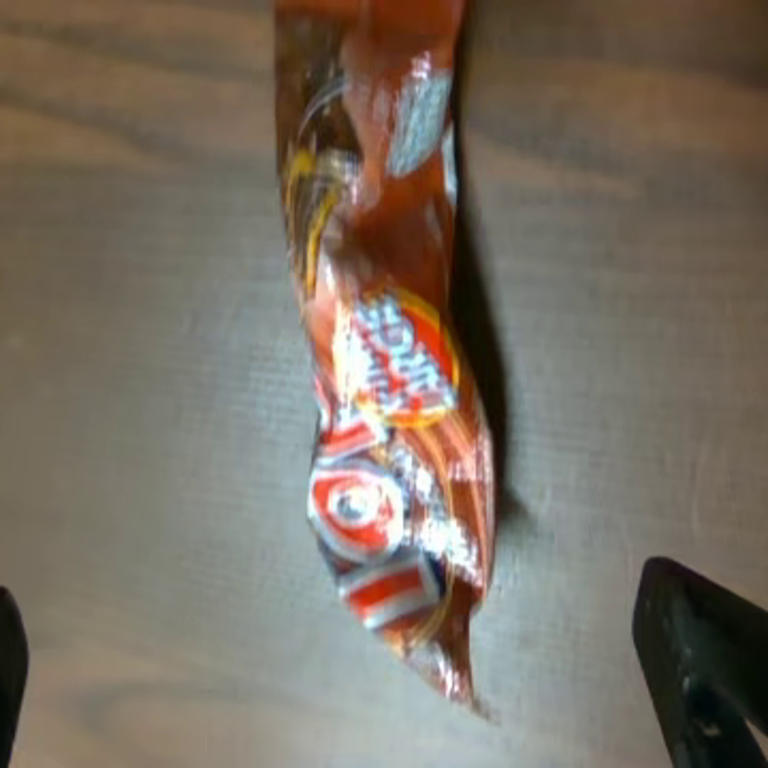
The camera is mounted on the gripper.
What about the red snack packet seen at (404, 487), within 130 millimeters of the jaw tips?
Yes
